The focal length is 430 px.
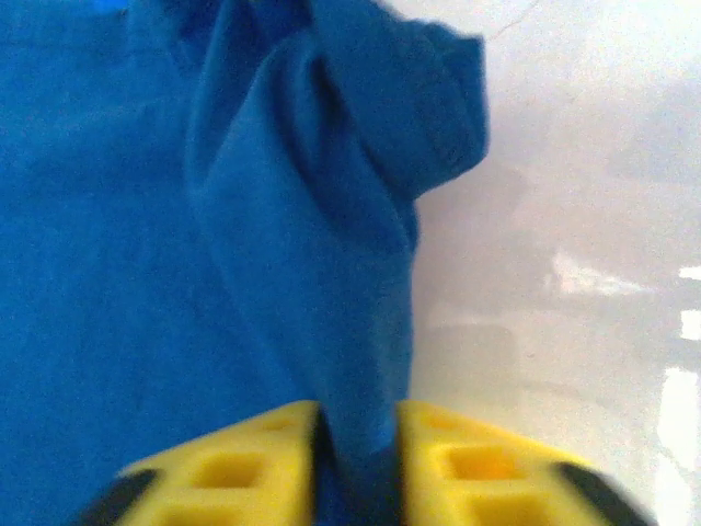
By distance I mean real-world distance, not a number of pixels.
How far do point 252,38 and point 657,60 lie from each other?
0.368ft

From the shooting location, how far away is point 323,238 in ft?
0.310

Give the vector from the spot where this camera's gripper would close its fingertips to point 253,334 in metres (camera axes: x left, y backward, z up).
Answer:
(0.027, -0.019, 0.016)

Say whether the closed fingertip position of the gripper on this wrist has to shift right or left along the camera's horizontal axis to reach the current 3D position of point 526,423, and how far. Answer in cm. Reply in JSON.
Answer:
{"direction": "right", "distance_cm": 3.9}

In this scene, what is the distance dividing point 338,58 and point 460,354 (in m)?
0.075

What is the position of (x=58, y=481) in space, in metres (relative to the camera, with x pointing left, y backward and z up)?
(0.081, -0.118, -0.060)

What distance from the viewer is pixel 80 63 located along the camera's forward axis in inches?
6.01

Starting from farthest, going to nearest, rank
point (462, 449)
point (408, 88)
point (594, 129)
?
1. point (594, 129)
2. point (408, 88)
3. point (462, 449)

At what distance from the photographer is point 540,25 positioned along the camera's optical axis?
0.124 m

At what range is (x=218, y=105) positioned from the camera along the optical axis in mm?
124

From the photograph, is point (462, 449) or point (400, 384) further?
point (400, 384)

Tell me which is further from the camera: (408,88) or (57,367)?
(57,367)

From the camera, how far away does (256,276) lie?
0.106 m

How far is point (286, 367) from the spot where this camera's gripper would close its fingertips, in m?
0.023

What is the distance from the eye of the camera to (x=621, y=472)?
93 mm

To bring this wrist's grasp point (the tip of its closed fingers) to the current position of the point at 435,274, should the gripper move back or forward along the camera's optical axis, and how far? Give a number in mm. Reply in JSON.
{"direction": "forward", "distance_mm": 20}

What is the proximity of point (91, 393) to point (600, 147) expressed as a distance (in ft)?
0.509

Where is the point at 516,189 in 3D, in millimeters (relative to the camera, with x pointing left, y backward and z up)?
(-44, -115, 20)

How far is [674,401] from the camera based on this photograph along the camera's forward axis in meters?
0.095

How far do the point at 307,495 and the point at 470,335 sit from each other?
0.061 metres

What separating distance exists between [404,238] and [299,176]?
28 millimetres

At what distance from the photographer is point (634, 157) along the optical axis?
0.360ft

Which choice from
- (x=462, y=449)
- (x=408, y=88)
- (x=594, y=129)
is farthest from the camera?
(x=594, y=129)

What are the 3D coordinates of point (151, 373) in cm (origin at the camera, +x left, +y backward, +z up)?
(5.5, -11.9, -3.1)

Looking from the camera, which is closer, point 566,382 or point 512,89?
point 566,382

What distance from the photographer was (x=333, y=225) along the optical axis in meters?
0.096

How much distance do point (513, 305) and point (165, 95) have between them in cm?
12.2
